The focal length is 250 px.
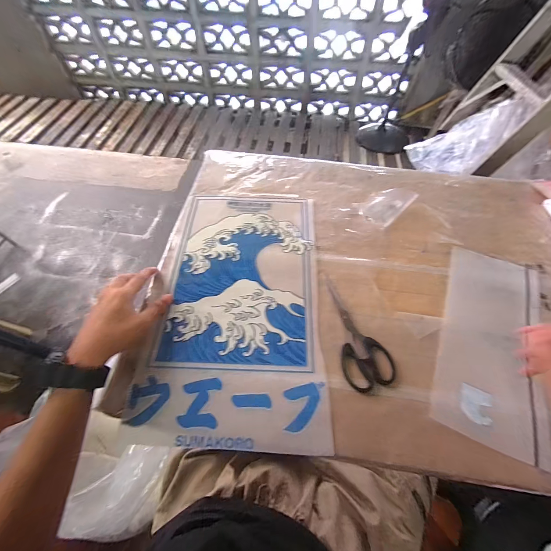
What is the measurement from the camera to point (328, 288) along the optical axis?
40.3cm

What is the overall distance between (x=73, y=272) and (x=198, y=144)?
1314 mm

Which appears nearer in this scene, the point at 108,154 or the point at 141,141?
the point at 108,154

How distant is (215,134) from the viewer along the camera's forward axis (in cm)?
208.5

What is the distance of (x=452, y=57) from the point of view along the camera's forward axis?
1.590m

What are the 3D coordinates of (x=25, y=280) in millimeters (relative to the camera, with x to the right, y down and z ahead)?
(-1328, 29, 1324)

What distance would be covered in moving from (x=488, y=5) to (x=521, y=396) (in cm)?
217.9

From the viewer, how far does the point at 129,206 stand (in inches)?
63.30

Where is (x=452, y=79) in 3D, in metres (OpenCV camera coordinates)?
(1.189, -1.316, 1.673)

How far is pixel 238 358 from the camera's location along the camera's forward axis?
1.144 ft

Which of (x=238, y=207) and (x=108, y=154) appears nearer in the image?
(x=238, y=207)

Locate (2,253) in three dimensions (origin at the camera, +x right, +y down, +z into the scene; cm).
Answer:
(-152.1, -12.4, 139.0)

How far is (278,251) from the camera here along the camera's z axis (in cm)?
43.7

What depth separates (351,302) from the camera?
0.390m

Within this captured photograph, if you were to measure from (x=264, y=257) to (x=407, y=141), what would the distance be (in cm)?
219.1

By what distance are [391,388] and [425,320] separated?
0.392 feet

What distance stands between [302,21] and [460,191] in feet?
6.800

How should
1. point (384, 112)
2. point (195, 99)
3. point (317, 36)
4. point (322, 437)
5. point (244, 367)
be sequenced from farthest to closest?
point (195, 99) → point (384, 112) → point (317, 36) → point (244, 367) → point (322, 437)

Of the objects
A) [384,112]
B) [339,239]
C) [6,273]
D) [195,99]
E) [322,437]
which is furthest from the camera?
[195,99]

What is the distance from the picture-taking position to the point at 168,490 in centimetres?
45.7

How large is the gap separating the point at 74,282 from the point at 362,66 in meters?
2.439

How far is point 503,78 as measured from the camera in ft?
3.324

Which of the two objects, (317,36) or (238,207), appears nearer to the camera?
(238,207)
